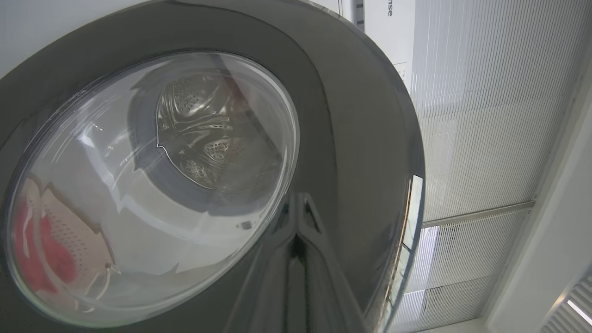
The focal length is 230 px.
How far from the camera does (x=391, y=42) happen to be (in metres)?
0.391

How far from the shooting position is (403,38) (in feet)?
1.295
